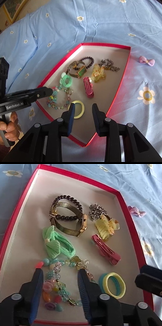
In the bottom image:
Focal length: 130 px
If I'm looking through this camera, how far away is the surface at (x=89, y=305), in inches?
3.1

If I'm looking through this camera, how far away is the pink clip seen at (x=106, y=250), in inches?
7.8

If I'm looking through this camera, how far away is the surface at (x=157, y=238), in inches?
12.7

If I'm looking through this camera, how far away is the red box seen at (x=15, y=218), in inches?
5.9

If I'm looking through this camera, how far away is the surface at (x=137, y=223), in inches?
12.1

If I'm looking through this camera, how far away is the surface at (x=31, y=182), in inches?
7.7

